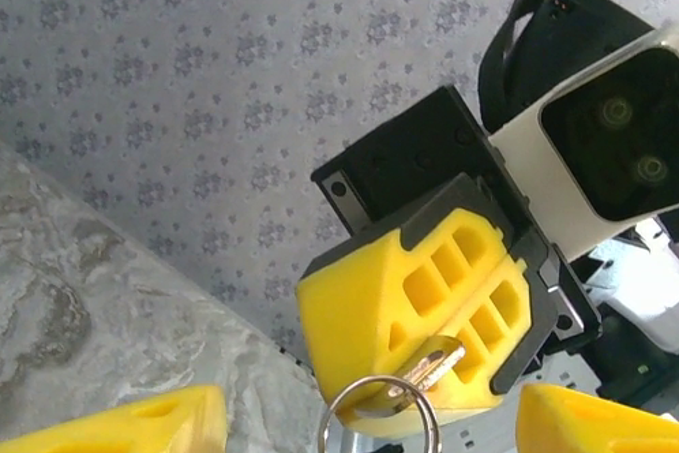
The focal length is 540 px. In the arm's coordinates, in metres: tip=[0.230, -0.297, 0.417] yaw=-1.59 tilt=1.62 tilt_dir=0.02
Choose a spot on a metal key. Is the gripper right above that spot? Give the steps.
Metal key: pixel (427, 369)
Spot straight below the gripper: below the image
Gap right in the image ~ 0.015 m
Gap up in the image ~ 0.022 m
Image right, in the arm's axes = (cos(yaw), sin(yaw)) = (cos(-1.59), sin(-1.59)) = (-0.019, -1.000)
Image up, in the arm's axes = (-sin(yaw), cos(yaw)) = (1.000, -0.019)
Move = gap right * image right + gap up * image up = 0.015 * (-0.019, -1.000) + 0.022 * (1.000, -0.019) = (0.022, -0.015) m
New position = tip + move = (0.230, -0.297) + (0.022, -0.015) = (0.252, -0.312) m
Distance to move = sqrt(0.022**2 + (-0.015)**2) = 0.027 m
Lined up (within 0.02 m)? 0.027 >= 0.02, so no
